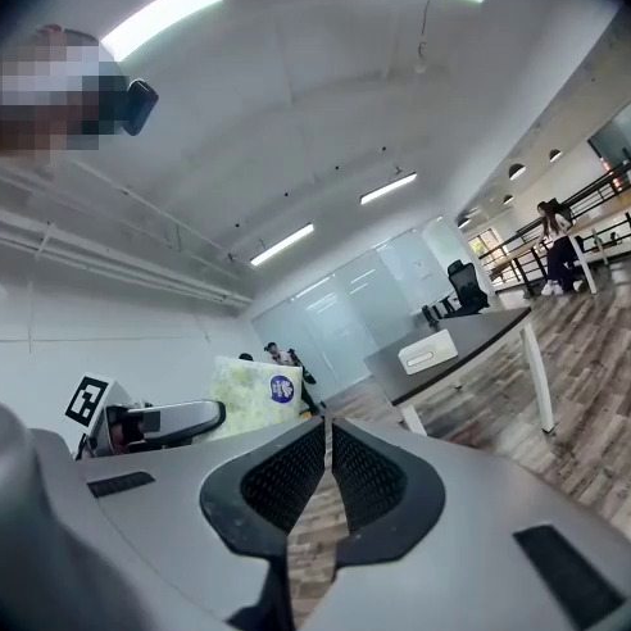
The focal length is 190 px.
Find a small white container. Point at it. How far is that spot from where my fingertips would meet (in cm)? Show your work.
Where the fingertips would meet: pixel (315, 412), depth ~ 10.7 cm
Small white container: pixel (429, 355), depth ~ 79.3 cm
Ahead = object depth - fingertip depth = 79.3 - 10.7 = 68.6 cm
Right of the fingertips ~ 46.0 cm
Down from the fingertips ~ 10.0 cm
Distance = sqrt(ahead**2 + right**2 + down**2) = sqrt(68.6**2 + 46.0**2 + 10.0**2) = 83.2 cm
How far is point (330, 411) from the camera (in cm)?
325.5
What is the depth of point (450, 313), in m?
3.09
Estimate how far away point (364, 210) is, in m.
4.19
